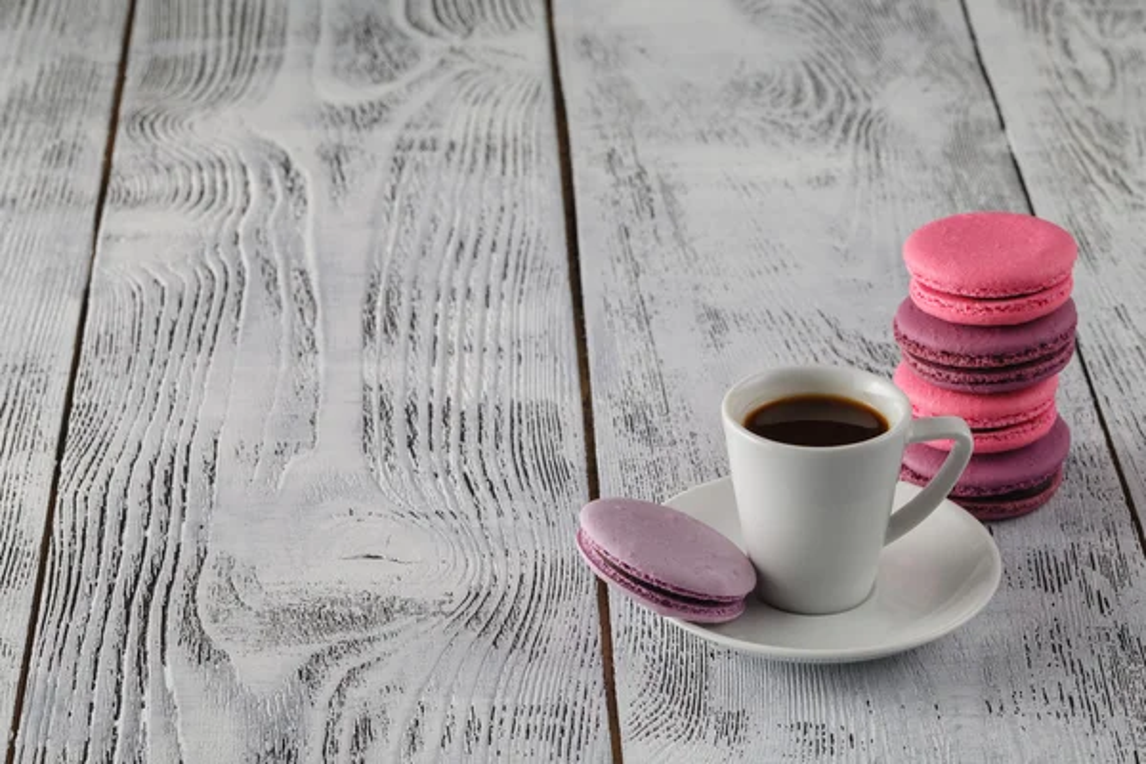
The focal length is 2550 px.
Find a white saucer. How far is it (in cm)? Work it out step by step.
Position in the image: (896, 604)
Edge pixels: (671, 619), (999, 577)
Size in pixels = sqrt((999 - 671)^2 + (619 - 577)^2) = 331 px
Actual size ≈ 10.6 cm
Distance from the camera = focal length * actual size / size in pixels = 2550 * 10.6 / 331 = 81.7 cm
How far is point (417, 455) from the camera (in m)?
0.929
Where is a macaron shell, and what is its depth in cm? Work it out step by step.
Position in the image: (982, 339)
Edge pixels: (896, 339), (1074, 337)
Size in pixels = sqrt((1074 - 896)^2 + (339 - 337)^2) = 178 px
Actual size ≈ 5.9 cm
Distance from the camera = focal length * actual size / size in pixels = 2550 * 5.9 / 178 = 84.5 cm
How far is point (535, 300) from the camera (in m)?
1.030
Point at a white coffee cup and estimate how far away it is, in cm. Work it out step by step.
Position in the image: (827, 489)
Edge pixels: (782, 608), (871, 375)
Size in pixels = sqrt((871 - 782)^2 + (608 - 375)^2) = 249 px
Actual size ≈ 7.8 cm
Distance from the camera = focal length * actual size / size in pixels = 2550 * 7.8 / 249 = 79.9 cm
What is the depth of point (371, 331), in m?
1.007
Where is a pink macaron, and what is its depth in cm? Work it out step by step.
Position in the image: (990, 268)
Edge pixels: (908, 268), (1072, 268)
Size in pixels = 1072 - 908 = 164 px
Actual size ≈ 5.4 cm
Distance from the camera = focal length * actual size / size in pixels = 2550 * 5.4 / 164 = 84.0 cm
